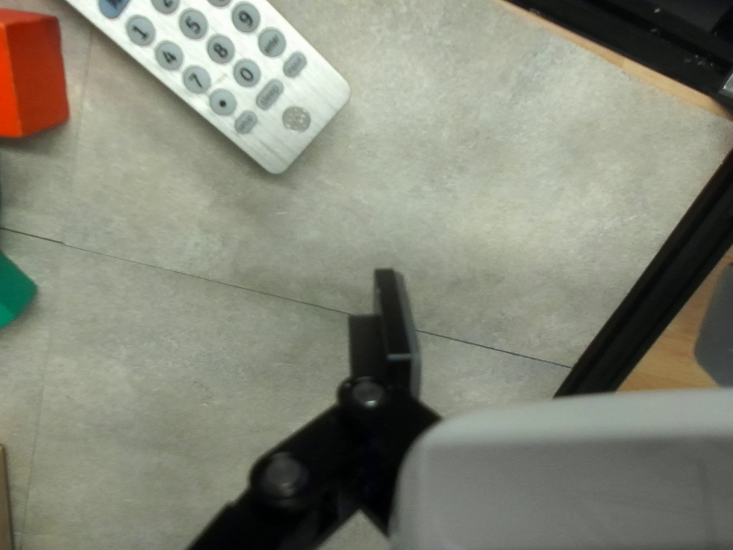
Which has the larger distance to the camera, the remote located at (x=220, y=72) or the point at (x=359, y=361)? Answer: remote located at (x=220, y=72)
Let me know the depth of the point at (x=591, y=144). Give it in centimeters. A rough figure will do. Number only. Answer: 26
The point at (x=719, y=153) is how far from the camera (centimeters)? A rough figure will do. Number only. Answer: 27
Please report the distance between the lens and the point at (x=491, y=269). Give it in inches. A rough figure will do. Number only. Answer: 12
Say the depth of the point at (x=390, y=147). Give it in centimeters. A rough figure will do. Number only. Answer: 25
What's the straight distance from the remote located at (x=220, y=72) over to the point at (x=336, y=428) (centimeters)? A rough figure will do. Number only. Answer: 15
